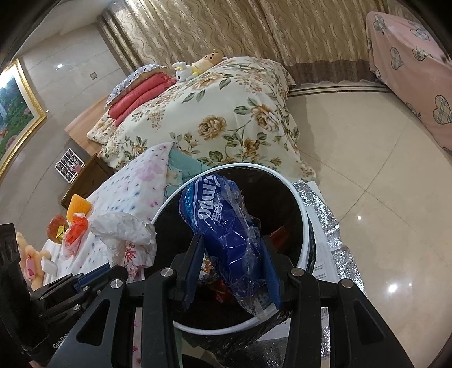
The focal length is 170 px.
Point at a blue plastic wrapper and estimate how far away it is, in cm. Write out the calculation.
Location: (211, 203)
Endpoints: (211, 260), (258, 230)
Size in the image = √((258 - 211)² + (260 - 230)²) = 56 px
True size ≈ 3.8 cm
Depth = focal length × true size / size in the image = 170 × 3.8 / 56 = 11.5 cm
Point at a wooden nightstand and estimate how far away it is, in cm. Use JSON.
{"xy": [96, 171], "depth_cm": 114.8}
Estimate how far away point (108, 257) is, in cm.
12.7
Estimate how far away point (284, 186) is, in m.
0.174
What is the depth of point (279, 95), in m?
0.705
